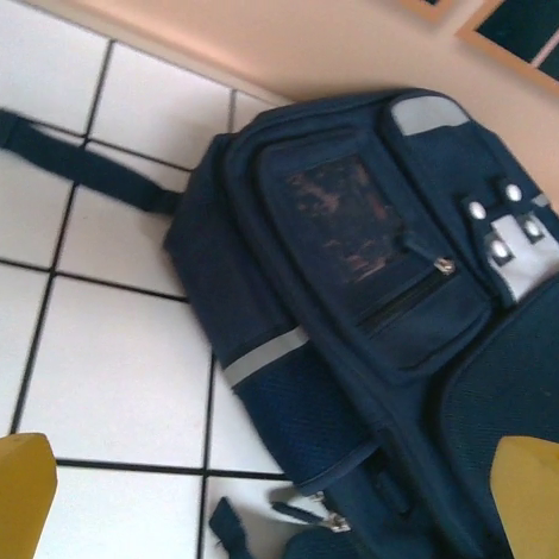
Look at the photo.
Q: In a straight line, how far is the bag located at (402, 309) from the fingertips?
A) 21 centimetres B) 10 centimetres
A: A)
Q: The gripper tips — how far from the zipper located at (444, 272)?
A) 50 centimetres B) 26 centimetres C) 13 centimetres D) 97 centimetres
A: B)
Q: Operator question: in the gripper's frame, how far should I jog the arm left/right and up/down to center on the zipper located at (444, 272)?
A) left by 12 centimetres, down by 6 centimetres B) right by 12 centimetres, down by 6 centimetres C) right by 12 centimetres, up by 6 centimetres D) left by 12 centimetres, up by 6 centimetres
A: B)
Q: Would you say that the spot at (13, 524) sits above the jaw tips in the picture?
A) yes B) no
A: B)
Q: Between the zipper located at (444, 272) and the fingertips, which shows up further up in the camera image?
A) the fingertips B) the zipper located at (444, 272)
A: B)
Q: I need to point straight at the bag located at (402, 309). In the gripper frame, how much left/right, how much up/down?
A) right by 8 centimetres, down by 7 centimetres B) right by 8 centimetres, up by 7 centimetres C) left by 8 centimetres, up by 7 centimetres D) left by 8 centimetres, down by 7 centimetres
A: A)
